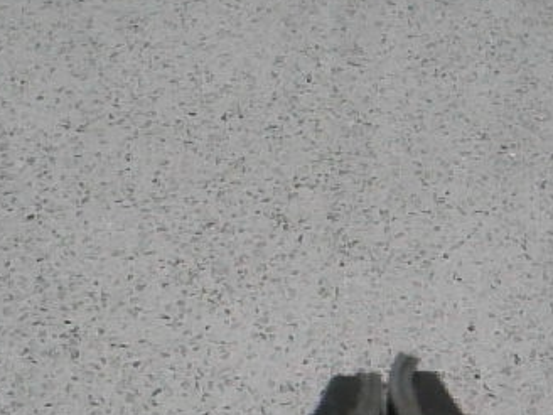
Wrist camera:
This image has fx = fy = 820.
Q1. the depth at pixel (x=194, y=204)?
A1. The depth is 33.7 cm.

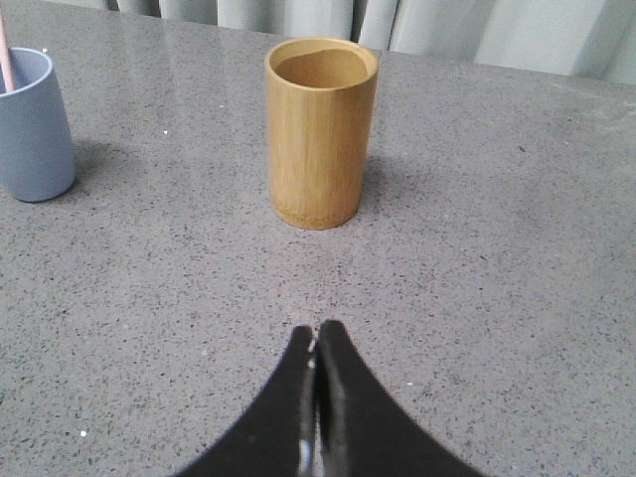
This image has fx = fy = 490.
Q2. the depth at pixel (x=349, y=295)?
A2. The depth is 35.9 cm.

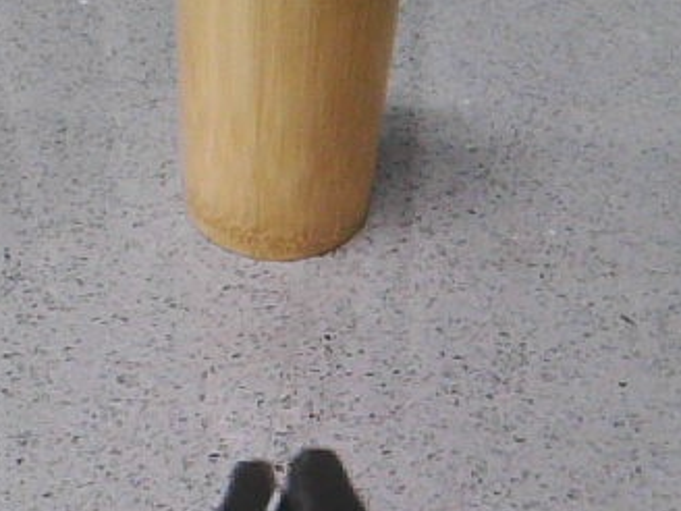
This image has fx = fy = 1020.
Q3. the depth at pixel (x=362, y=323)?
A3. The depth is 38.6 cm.

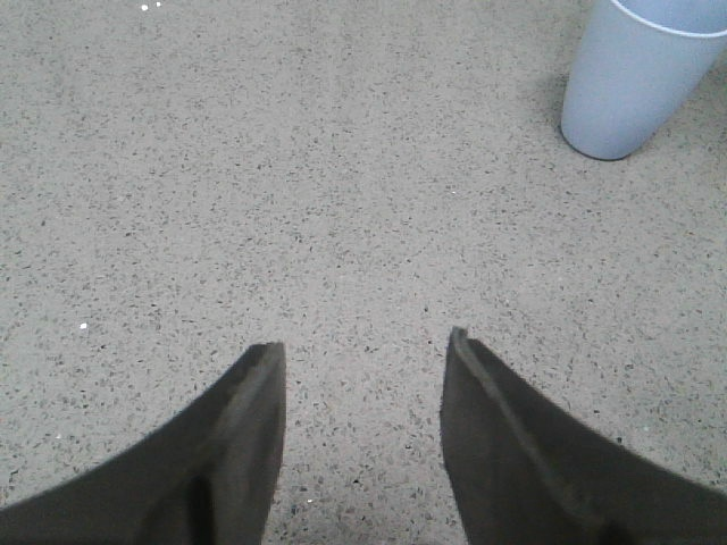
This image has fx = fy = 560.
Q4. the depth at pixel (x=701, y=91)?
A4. The depth is 44.0 cm.

